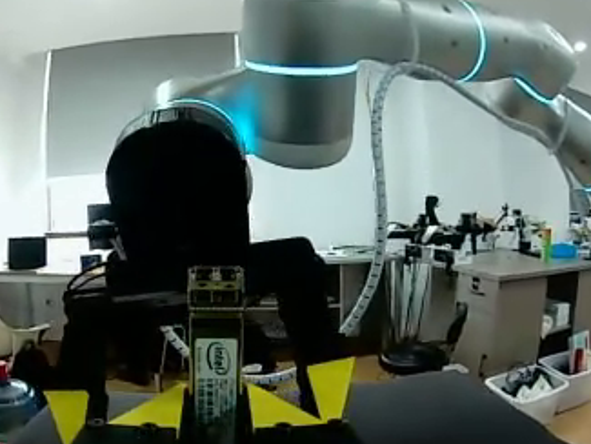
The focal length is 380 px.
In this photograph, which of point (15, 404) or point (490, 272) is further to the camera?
point (490, 272)

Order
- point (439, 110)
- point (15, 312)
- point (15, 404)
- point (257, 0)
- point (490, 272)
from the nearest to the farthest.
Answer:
point (257, 0) < point (15, 404) < point (490, 272) < point (15, 312) < point (439, 110)

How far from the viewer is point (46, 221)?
2637mm

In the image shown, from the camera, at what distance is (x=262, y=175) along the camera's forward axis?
2.948m

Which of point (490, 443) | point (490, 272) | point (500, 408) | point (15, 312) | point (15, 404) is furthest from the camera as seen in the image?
point (15, 312)

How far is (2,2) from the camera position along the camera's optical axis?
1678mm

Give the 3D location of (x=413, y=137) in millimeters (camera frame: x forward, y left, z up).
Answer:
(3078, -1015, 706)

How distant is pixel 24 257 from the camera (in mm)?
2106

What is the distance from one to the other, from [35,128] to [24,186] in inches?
20.29

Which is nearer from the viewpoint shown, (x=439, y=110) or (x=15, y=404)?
(x=15, y=404)

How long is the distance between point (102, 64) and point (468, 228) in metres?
2.952

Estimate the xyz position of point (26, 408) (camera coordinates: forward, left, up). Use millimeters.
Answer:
(1060, 992, -719)

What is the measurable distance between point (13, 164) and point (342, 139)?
3.288 metres

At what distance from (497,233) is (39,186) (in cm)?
373.0

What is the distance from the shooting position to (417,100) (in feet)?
10.119

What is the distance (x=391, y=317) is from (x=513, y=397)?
117.2cm

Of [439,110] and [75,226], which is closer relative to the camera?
[75,226]

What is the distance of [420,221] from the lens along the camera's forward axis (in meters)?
2.415

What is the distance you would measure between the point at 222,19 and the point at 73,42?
1280mm

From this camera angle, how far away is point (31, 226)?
2617 millimetres

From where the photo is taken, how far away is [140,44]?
9.021ft

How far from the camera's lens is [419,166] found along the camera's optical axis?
10.073 ft

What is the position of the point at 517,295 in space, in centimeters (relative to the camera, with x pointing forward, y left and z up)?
(170.8, -116.2, -34.7)
